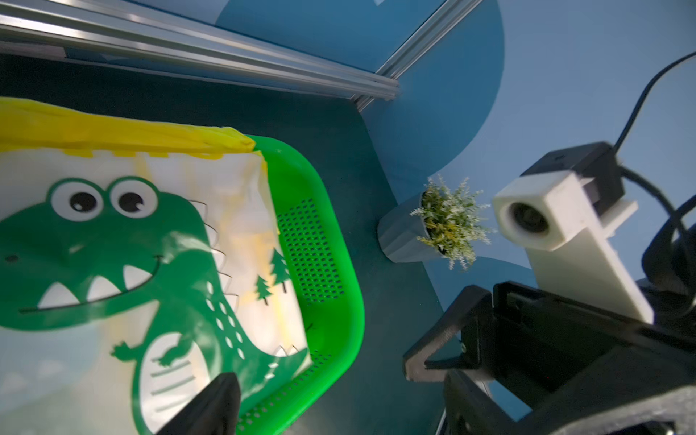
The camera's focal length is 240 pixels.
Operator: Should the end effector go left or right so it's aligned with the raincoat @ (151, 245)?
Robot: left
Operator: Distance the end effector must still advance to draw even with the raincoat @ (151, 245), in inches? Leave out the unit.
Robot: 3.5
